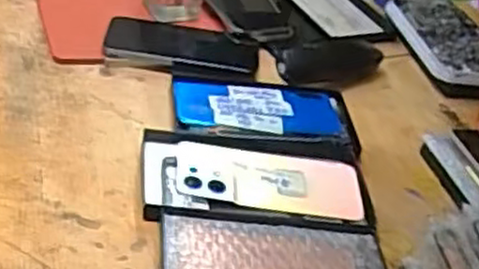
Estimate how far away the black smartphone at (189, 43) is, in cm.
76.0
